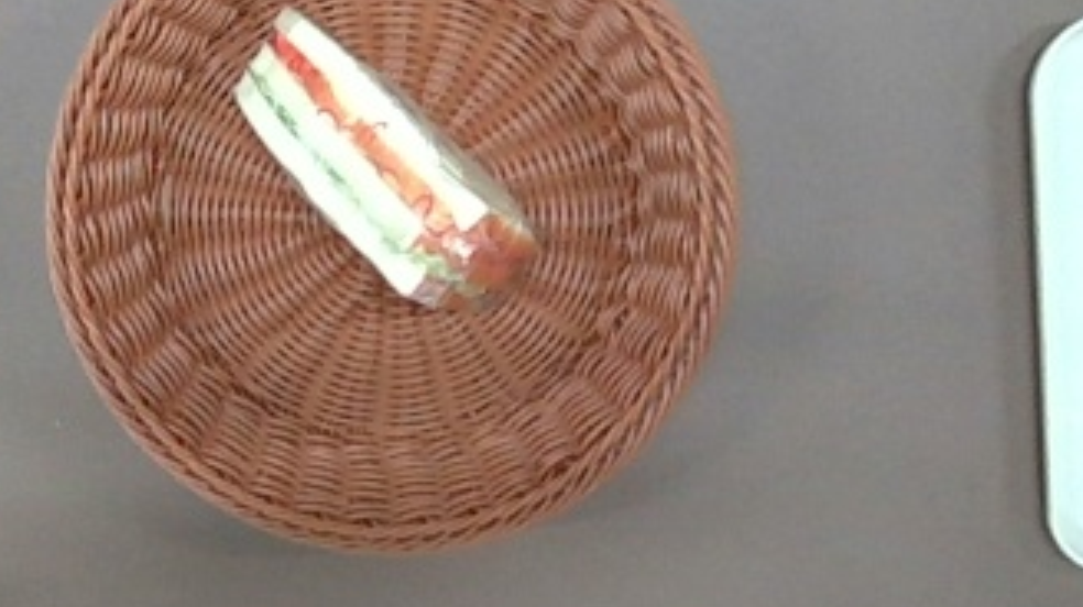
If the gripper is at the image centre, which way, left or right, must it move in the image to get away from the basket at <209, 334>? right
Would nudging the camera leftward bring the basket at <209, 334> closer to the middle of the view? yes
Would the basket at <209, 334> slide through a gap that the sandwich only barely fits through? no
In a smallest-to-largest lineup, would putting the sandwich after the basket at <209, 334> be a mistake? yes
